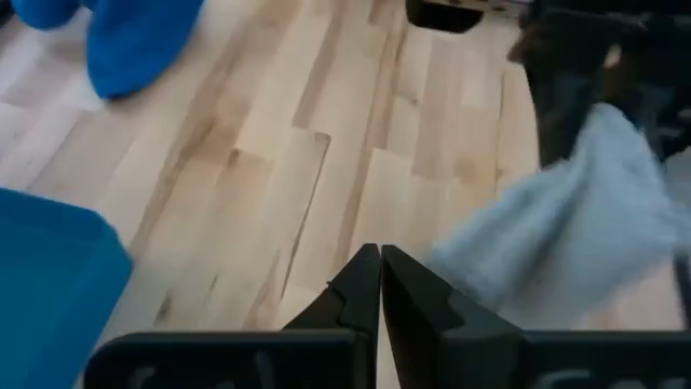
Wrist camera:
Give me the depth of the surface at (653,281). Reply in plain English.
The distance between the lens and the surface at (653,281) is 13.1 inches.
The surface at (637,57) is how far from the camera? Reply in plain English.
The surface at (637,57) is at a depth of 5.6 inches.
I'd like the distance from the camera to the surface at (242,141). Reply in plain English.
The camera is separated from the surface at (242,141) by 13.4 inches.
